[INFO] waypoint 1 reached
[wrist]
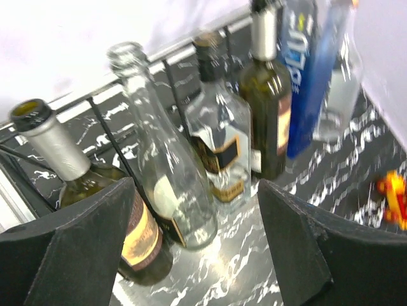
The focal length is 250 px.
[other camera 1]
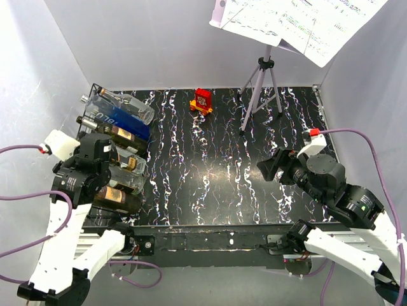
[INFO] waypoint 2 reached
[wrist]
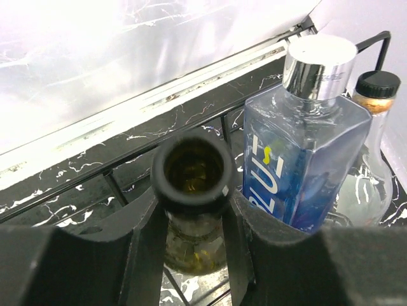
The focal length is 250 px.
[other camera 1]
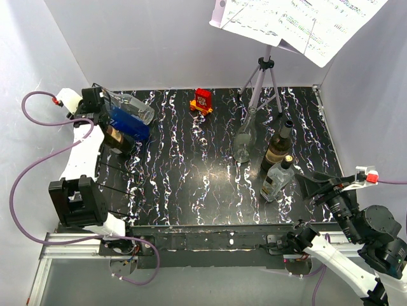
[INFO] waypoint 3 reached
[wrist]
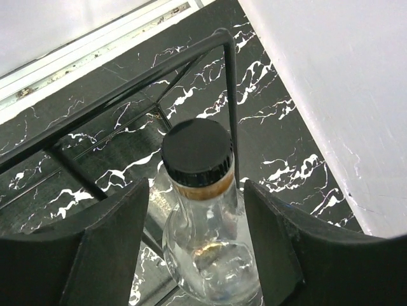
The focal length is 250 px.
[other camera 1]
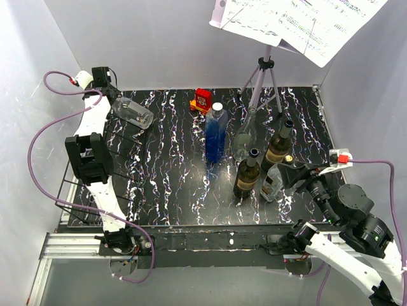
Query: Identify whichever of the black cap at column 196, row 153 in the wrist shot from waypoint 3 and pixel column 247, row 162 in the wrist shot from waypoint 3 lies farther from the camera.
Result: pixel column 247, row 162 in the wrist shot from waypoint 3
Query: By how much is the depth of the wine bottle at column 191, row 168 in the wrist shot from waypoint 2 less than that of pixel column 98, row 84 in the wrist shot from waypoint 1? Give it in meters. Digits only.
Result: 0.335
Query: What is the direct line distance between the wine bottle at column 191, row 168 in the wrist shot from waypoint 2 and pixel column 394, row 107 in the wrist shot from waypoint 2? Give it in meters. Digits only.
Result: 0.445
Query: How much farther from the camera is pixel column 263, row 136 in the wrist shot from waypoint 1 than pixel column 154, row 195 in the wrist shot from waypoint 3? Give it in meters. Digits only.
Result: 0.062
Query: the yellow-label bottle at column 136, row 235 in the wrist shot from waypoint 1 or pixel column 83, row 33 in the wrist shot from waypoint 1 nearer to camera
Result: yellow-label bottle at column 136, row 235 in the wrist shot from waypoint 1
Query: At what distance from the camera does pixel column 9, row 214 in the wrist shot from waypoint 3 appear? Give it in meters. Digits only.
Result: 0.256
